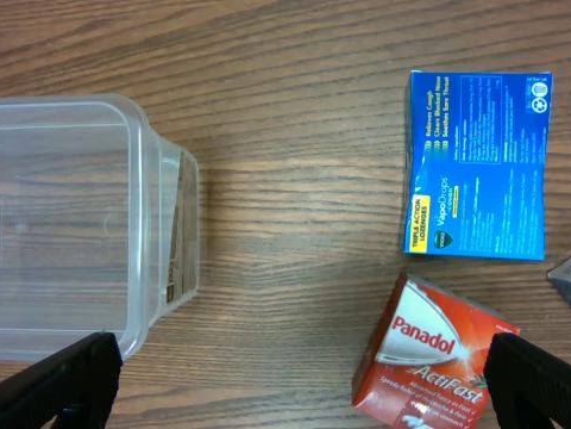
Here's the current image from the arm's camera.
So the gripper's too close to the blue box near <479, 112> — which way should it move in the image, up or down? -> down
Which direction must the blue box near <479, 112> be moved, horizontally, to be centred in the photograph? -> left
Picture-wise, is the blue box near <479, 112> up or down from the container near <58, 188>? -> up
is the claw on the right of the container near <58, 188>? Write 1 for yes and 0 for no. -> 1
Does a forward move of 9.8 cm take the gripper's fingertips past the blue box near <479, 112>? Write 1 for yes and 0 for no. -> 0
